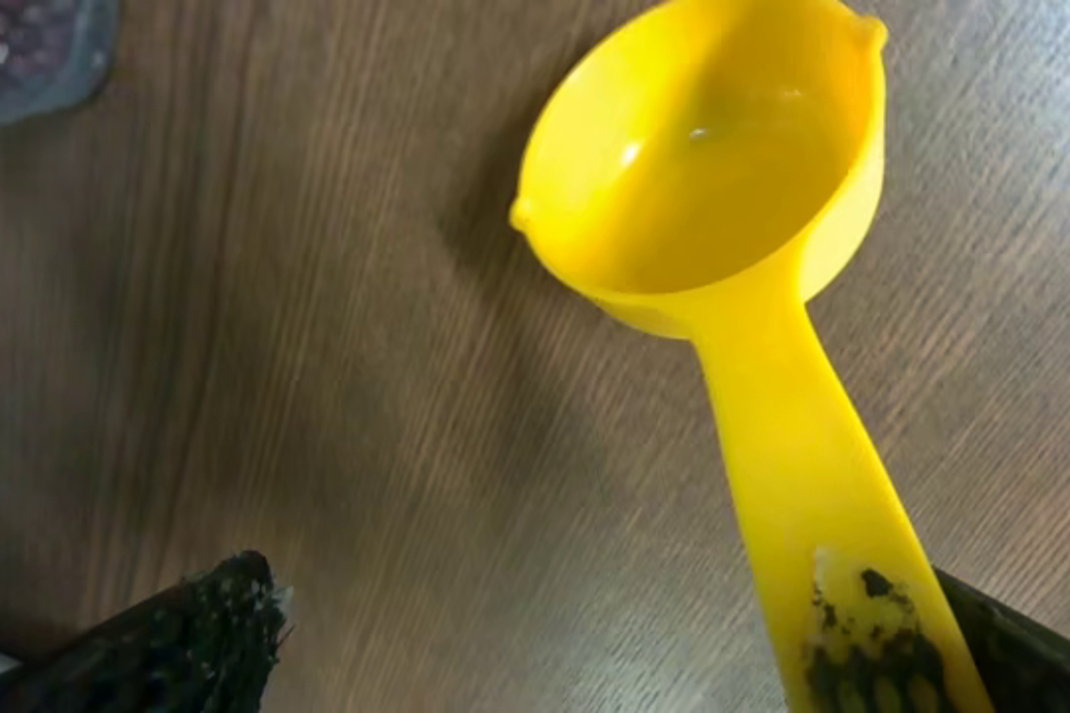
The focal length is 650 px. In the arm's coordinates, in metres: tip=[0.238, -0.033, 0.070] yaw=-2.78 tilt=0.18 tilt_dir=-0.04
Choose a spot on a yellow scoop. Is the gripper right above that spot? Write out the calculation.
Yellow scoop: at (694, 210)
Going straight down, the gripper lands at: (641, 379)
Offset right in the picture ≈ 0.011 m
Offset up in the picture ≈ 0.046 m
Picture right, in the arm's axes = (cos(yaw), sin(yaw)) = (cos(-2.78), sin(-2.78)) = (-0.935, -0.354)
Picture up, in the arm's axes = (-sin(yaw), cos(yaw)) = (0.354, -0.935)
Move = offset right × picture right + offset up × picture up = 0.011 × (-0.935, -0.354) + 0.046 × (0.354, -0.935) = (0.006, -0.047) m
Target = tip + move = (0.238, -0.033) + (0.006, -0.047) = (0.244, -0.080) m
Distance to move = √(0.006² + (-0.047)²) = 0.047 m
Lined up (within 0.02 m)? 0.047 ≥ 0.02, so no
